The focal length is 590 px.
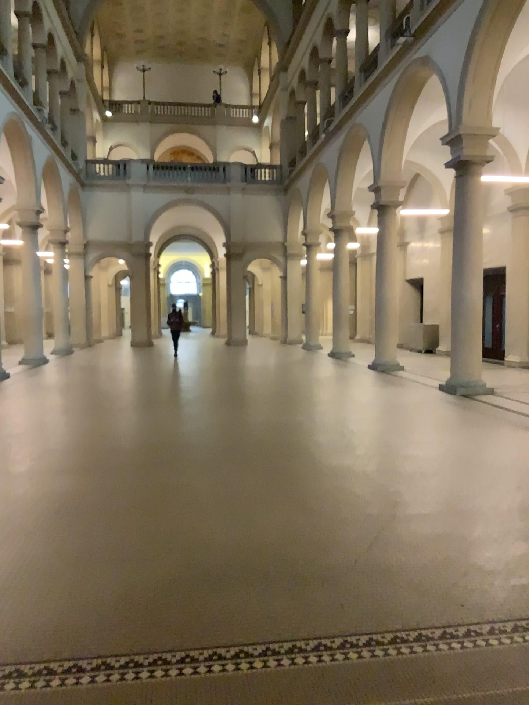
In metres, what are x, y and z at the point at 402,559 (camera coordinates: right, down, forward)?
(0.85, 1.31, 3.61)

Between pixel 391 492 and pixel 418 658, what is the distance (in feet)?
7.21

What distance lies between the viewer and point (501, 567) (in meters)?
3.50

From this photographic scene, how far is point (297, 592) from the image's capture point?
321 cm

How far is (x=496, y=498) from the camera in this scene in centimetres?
462

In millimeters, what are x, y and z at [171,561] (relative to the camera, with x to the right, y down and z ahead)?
(-563, 1321, 3588)

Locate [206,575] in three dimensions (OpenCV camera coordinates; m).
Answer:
(-0.33, 1.33, 3.41)

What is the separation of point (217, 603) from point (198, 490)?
1.81 meters

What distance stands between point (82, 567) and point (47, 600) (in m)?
0.39

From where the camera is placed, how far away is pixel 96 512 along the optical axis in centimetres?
440

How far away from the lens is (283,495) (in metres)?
4.74

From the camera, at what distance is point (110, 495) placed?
4.76 metres

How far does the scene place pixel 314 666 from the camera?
2557 millimetres

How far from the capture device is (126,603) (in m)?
3.10

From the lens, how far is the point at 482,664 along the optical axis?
2.57m
